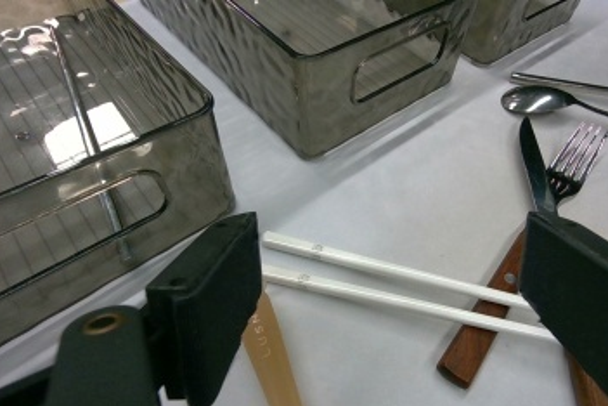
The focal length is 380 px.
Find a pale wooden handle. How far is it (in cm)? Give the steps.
Position in the image: (272, 365)
Opposite edges: (251, 364), (286, 352)
Size in the image = sqrt((286 - 251)^2 + (364 - 352)^2) = 37 px
Actual size: about 1.5 cm
Depth = focal length * actual size / size in the image = 380 * 1.5 / 37 = 15.4 cm
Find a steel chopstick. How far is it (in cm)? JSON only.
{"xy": [84, 127], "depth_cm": 24.3}
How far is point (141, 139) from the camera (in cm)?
14.5
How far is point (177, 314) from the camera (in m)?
0.062
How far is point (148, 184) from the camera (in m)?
0.222
